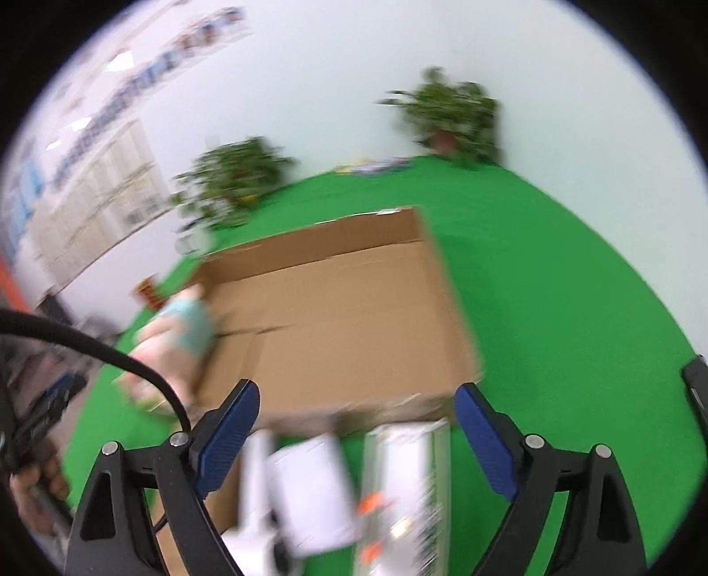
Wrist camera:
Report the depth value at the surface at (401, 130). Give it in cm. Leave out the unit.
101.3

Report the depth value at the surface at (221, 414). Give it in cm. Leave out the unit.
7.9

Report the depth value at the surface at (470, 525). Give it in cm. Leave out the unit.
15.5

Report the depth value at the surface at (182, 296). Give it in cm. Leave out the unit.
36.9

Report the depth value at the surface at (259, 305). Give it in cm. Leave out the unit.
45.3

